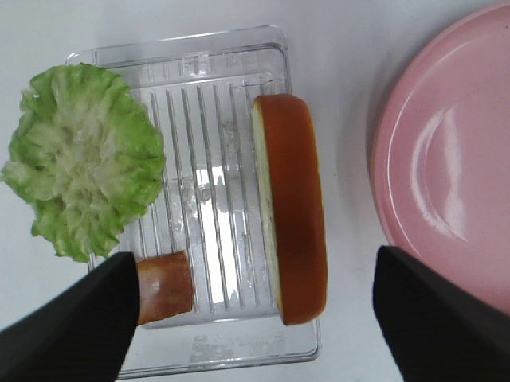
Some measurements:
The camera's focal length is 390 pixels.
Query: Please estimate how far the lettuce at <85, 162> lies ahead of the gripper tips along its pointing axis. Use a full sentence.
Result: To be level with the lettuce at <85, 162>, the gripper must still advance 119 mm.
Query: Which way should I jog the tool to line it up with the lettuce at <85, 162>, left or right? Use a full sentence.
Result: In the photo, the lettuce at <85, 162> is found to the left of the gripper.
